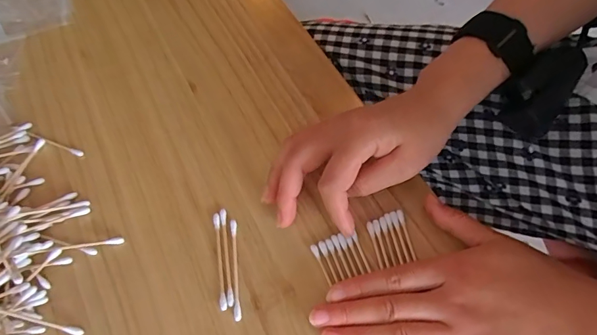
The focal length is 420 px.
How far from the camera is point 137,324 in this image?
0.282m

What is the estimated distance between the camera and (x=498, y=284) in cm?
25.8

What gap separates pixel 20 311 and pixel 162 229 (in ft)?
0.340

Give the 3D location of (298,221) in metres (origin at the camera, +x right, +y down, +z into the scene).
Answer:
(0.000, 0.040, 0.313)

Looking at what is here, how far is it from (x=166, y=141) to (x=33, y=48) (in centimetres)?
18.7

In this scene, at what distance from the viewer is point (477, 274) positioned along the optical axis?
10.37 inches

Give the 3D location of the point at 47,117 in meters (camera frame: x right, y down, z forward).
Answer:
(-0.223, -0.045, 0.370)

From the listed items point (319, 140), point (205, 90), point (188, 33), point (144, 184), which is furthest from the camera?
point (188, 33)

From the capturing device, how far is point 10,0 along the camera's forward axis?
0.430 metres

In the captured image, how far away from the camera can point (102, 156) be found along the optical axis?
1.145 ft

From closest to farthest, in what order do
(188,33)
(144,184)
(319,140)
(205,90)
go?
(319,140), (144,184), (205,90), (188,33)

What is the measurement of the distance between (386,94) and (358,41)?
64 millimetres

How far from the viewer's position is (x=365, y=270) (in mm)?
293

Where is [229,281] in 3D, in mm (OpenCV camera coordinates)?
(-49, 80, 293)

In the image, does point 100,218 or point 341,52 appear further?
point 341,52

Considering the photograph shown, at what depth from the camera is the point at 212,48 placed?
0.408 meters

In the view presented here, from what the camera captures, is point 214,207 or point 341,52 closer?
point 214,207

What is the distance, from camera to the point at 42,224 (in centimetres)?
30.9

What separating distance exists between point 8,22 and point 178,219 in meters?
0.298

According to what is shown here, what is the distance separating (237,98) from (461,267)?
23.0 cm

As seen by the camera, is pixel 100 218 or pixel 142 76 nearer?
pixel 100 218

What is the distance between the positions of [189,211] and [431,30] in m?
0.280

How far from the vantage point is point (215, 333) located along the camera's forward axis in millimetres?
277
